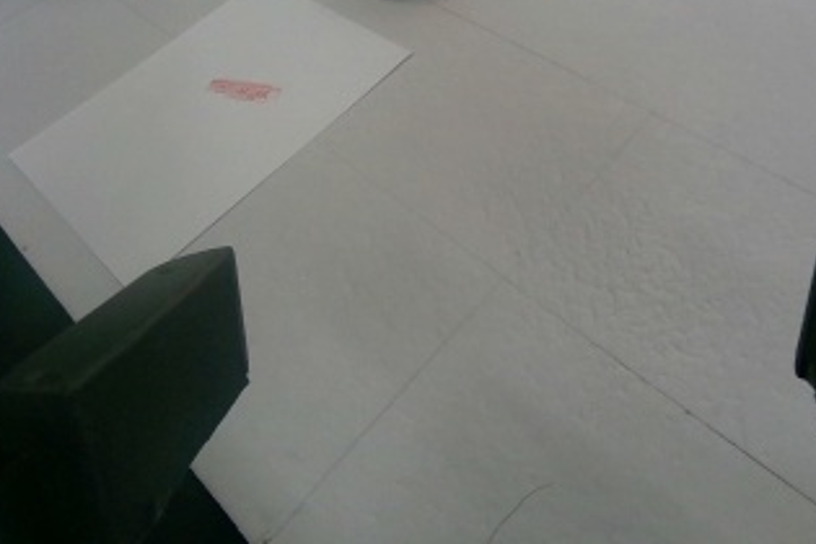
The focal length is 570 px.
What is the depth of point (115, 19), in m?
0.284
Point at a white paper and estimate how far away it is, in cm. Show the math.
Location: (159, 154)
Edge pixels: (70, 223), (324, 11)
Size in the image = sqrt((324 - 70)**2 + (223 - 11)**2) = 331 px
Actual size ~ 14.4 cm
Depth = focal length * actual size / size in the image = 570 * 14.4 / 331 = 24.8 cm
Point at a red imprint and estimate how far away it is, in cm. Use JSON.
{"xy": [244, 91], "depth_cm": 24.9}
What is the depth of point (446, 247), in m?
0.199
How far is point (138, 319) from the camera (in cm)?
6.9
